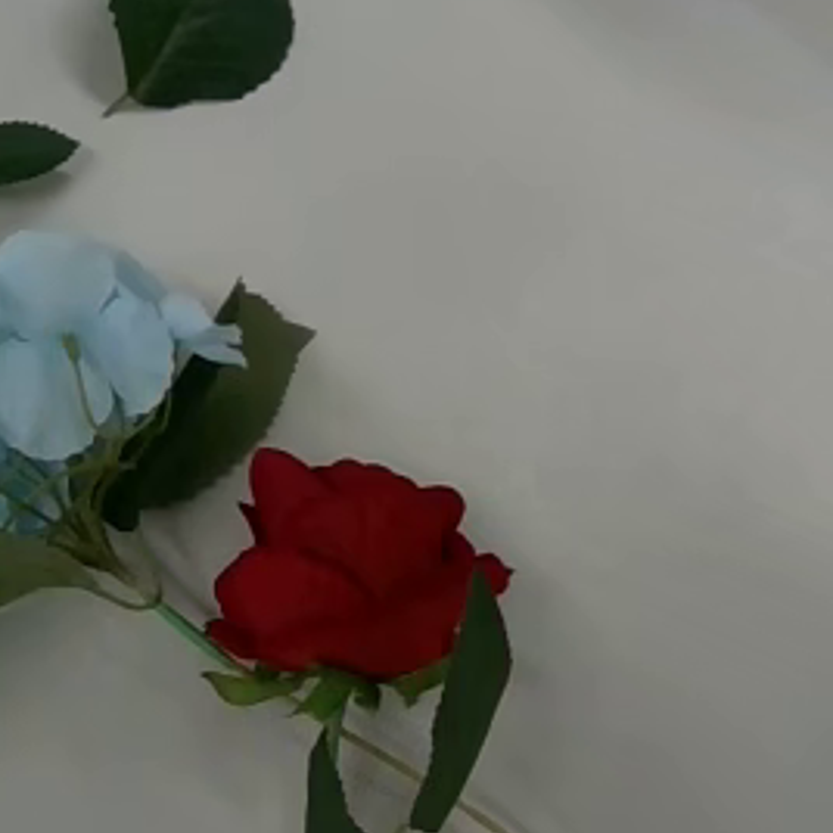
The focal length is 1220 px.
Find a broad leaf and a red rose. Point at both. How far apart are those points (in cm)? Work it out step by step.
Broad leaf: at (191, 4), depth ≈ 46.5 cm
Red rose: at (368, 570), depth ≈ 35.4 cm
Offset across the image ≈ 22.1 cm
Depth offset = 46.5 − 35.4 = 11.1 cm
Straight-line distance = √(offset across the image² + depth offset²) = √(22.1² + 11.1²) = 24.7 cm
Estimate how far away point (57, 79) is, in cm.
46.9
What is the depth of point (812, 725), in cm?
43.2
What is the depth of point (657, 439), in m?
0.461
